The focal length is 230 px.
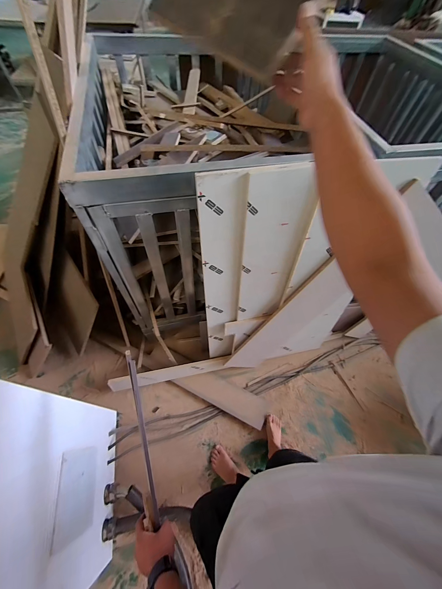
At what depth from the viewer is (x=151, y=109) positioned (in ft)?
4.227

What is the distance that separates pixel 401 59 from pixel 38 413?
276.2 cm

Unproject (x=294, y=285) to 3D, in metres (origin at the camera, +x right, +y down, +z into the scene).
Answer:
(0.335, -0.043, 1.046)

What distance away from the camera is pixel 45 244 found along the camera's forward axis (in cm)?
140.8

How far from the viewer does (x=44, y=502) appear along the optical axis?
0.671 meters

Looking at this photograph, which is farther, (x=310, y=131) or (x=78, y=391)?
(x=78, y=391)

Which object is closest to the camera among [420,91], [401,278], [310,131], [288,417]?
[401,278]

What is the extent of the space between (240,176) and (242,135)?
63.4 centimetres

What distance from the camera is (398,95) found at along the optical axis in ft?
5.518

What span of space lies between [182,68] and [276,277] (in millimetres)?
1677

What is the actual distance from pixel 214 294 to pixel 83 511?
37.21 inches

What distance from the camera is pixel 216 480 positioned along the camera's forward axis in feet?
4.051

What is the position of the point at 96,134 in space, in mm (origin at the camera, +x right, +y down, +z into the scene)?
(-556, -714, 1029)

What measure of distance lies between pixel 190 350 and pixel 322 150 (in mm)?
1482

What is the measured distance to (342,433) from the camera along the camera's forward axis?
1.423 metres

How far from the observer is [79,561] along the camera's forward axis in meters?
0.808

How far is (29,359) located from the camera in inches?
58.36

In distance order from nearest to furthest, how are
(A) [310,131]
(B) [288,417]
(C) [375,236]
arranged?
1. (C) [375,236]
2. (A) [310,131]
3. (B) [288,417]

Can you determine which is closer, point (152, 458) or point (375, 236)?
point (375, 236)

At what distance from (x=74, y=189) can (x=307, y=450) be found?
1663mm

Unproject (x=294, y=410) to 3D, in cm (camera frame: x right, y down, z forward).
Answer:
(46.5, 73.7, 145.9)

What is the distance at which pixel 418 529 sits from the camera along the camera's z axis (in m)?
0.184

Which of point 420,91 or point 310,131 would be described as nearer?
point 310,131
